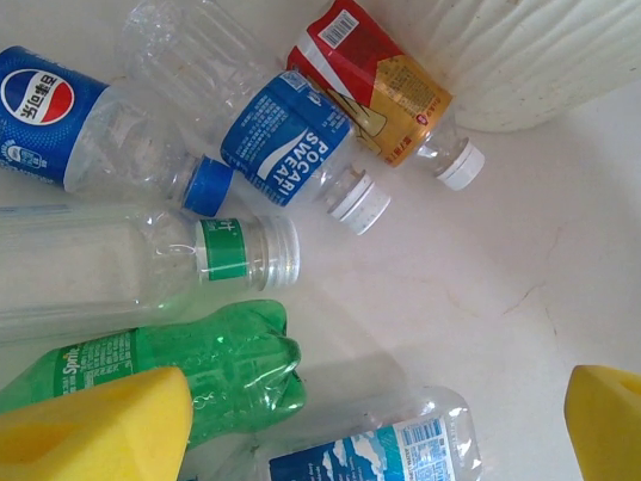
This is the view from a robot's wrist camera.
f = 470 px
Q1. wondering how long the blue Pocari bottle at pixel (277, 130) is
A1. 6.5 in.

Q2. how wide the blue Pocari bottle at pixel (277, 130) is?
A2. 2.2 in.

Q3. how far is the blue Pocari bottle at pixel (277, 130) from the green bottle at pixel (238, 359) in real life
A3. 4.3 in.

